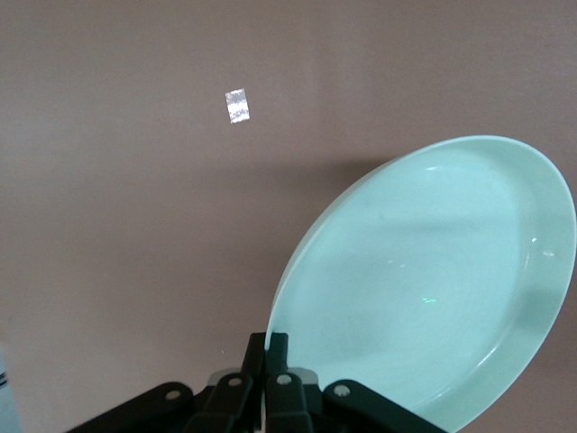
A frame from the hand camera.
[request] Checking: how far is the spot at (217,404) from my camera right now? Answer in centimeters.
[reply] About 10.2cm.
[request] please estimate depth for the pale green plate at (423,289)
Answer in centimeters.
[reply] The depth is 18.2cm.
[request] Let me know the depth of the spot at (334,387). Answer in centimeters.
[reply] About 11.0cm.
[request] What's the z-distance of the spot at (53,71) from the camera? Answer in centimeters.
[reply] It's 45.3cm away.
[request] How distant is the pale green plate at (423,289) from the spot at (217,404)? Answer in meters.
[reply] Somewhere around 0.122m.
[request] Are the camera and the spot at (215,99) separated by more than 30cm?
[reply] yes
